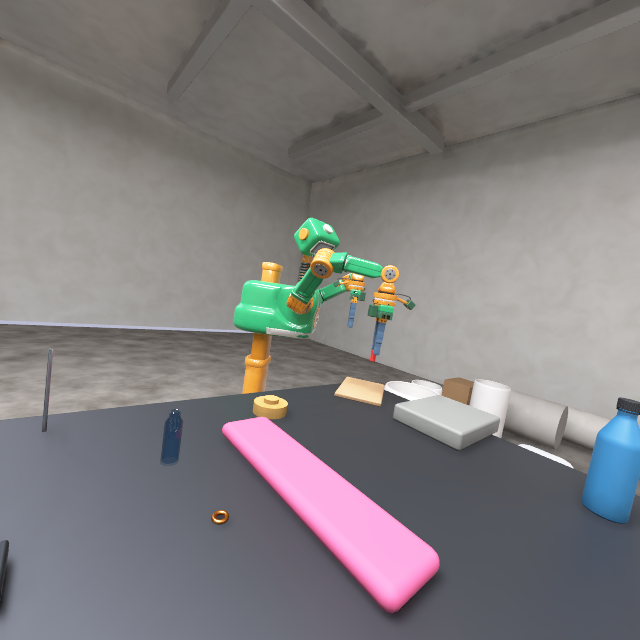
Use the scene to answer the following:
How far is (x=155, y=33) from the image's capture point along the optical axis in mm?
3696

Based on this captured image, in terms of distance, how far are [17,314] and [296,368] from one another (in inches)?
175.85

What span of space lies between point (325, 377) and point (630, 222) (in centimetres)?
403.6

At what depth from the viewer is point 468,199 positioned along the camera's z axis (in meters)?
4.842

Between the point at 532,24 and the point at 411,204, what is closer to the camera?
the point at 532,24

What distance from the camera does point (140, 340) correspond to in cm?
475.6

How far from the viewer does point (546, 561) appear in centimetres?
39.2

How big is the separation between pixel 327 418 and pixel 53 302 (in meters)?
6.164

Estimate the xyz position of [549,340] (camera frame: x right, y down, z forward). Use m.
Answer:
(2.980, 0.266, 3.945)

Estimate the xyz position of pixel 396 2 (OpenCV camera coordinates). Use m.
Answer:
(0.720, -2.989, 2.860)

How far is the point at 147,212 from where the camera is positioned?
18.559ft

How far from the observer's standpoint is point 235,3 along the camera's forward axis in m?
2.863

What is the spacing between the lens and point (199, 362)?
13.313ft

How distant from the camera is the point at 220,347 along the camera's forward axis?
16.853 ft

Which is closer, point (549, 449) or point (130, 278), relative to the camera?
point (549, 449)

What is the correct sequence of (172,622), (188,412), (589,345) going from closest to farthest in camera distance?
(172,622)
(188,412)
(589,345)

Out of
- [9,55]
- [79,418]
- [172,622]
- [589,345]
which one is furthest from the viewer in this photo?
[9,55]

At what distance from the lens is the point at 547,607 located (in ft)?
1.074

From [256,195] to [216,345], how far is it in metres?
3.746

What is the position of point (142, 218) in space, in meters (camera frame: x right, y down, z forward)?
(-3.284, -1.878, 5.621)

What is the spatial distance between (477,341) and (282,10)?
454.8 centimetres

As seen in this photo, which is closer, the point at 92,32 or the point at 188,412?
the point at 188,412

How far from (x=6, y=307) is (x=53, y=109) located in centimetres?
311.5
